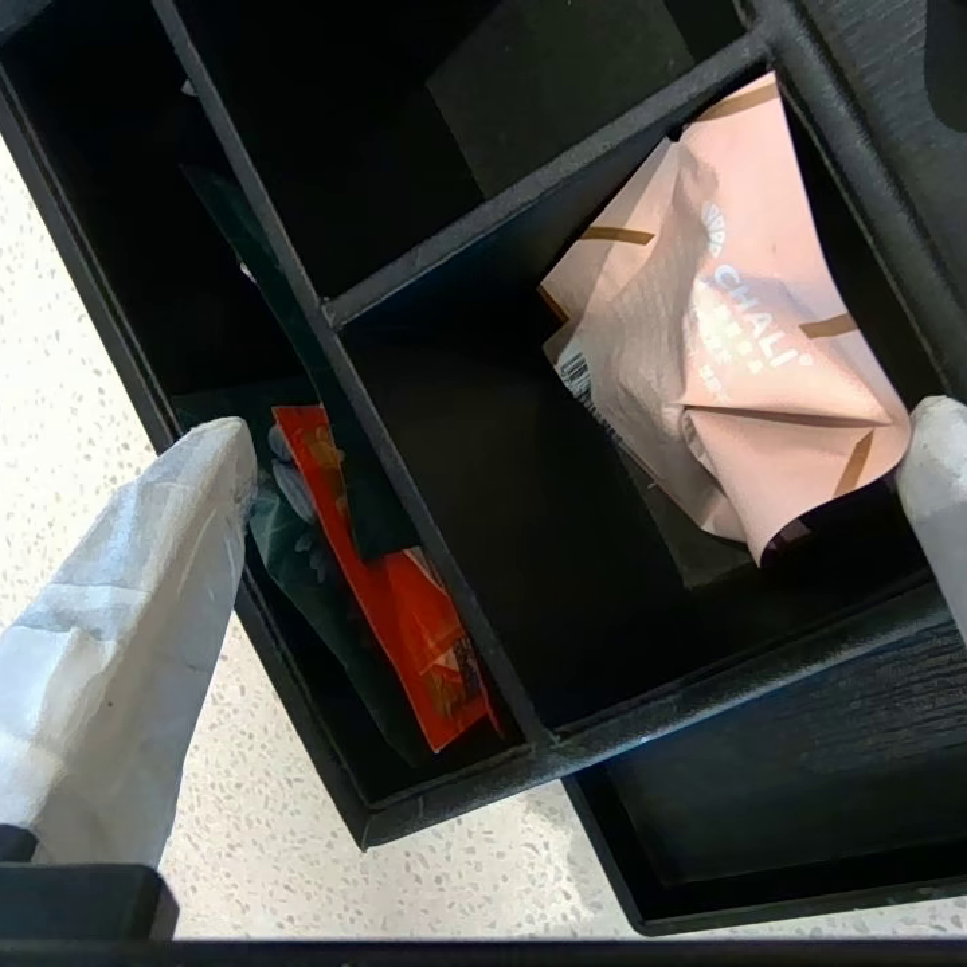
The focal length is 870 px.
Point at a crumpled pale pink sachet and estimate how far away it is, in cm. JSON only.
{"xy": [740, 363], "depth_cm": 13.0}
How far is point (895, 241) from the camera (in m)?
0.117
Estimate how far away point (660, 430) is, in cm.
15.1
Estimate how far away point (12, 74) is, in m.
0.156
